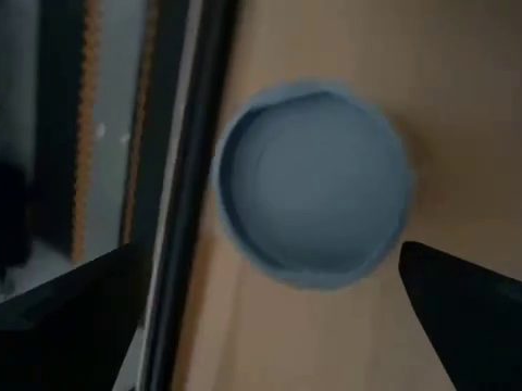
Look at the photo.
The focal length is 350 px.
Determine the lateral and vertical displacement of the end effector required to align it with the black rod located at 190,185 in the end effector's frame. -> Left 5.4 cm; down 2.1 cm
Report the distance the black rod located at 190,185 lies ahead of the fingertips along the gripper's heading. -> 14.2 cm
